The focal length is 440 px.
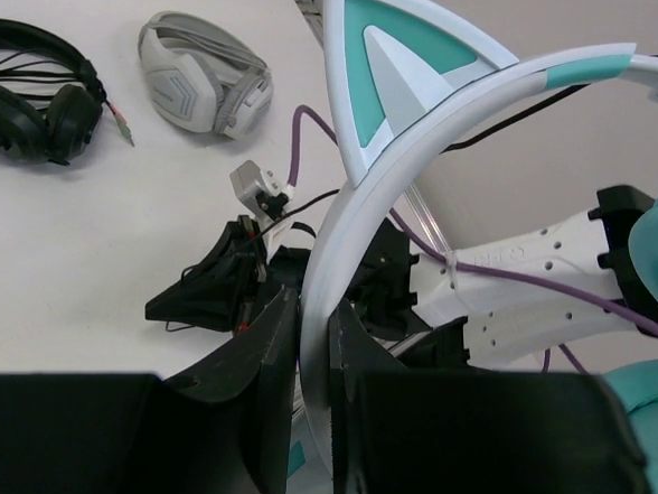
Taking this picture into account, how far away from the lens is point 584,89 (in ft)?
2.179

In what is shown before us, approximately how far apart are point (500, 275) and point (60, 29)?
2.076 feet

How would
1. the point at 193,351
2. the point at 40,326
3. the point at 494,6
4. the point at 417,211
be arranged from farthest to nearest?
the point at 417,211 > the point at 494,6 > the point at 193,351 > the point at 40,326

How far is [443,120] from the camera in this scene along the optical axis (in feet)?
0.365

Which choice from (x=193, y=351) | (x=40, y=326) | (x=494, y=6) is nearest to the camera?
(x=40, y=326)

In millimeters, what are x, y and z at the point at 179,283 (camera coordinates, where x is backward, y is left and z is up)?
(-412, 140, -35)

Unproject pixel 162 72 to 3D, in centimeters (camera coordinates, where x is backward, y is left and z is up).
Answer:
(-56.6, 21.4, 22.4)

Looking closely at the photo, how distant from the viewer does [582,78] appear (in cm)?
12.0

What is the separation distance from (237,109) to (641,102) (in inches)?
22.24

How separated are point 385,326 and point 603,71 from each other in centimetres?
34.8

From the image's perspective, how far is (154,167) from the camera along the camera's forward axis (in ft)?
1.905

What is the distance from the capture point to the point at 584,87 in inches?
26.14

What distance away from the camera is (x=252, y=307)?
40.2 centimetres

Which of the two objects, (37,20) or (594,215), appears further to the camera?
(37,20)

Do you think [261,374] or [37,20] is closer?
[261,374]

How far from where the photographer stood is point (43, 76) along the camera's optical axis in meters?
0.499

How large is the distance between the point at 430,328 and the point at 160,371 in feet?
0.971

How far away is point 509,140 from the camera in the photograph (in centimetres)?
76.8

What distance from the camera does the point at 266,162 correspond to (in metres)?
0.689

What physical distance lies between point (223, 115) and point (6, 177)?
0.257 m

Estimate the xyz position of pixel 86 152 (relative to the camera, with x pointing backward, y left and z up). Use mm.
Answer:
(-538, 297, 115)

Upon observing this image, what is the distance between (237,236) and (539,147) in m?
0.574

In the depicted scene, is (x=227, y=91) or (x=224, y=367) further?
(x=227, y=91)
